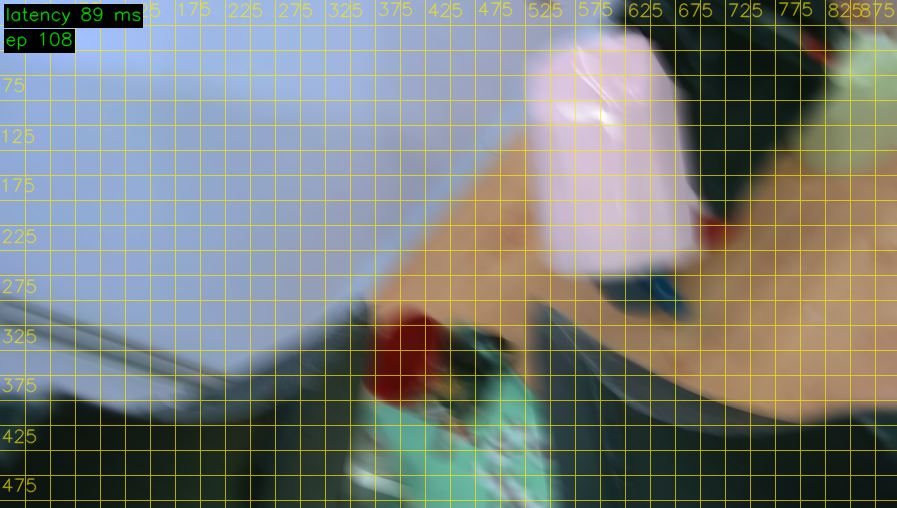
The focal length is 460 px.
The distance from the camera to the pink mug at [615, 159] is 21.3 cm.
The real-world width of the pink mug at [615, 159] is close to 7.5 cm.
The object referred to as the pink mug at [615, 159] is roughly 11.4 cm long.
